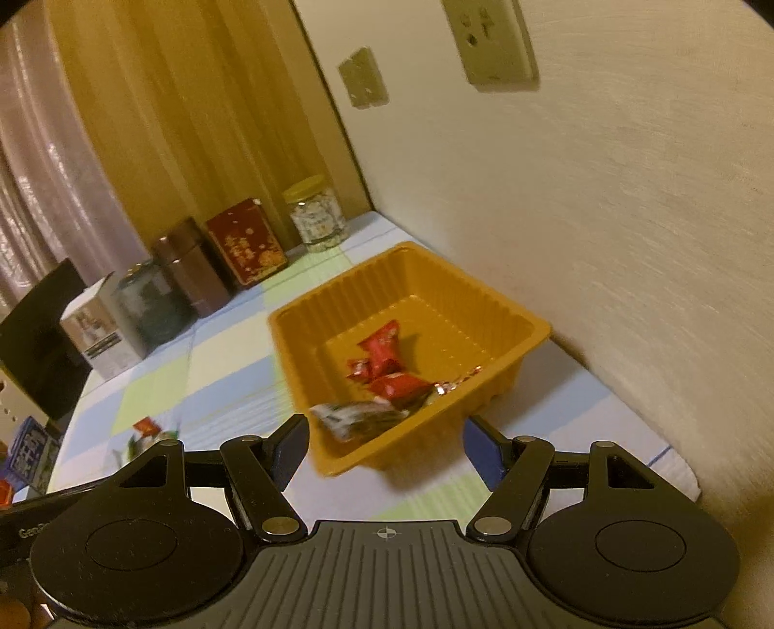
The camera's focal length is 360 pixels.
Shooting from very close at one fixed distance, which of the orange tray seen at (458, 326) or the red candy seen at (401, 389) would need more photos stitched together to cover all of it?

the orange tray

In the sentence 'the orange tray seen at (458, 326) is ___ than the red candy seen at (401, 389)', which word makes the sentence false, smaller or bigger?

smaller

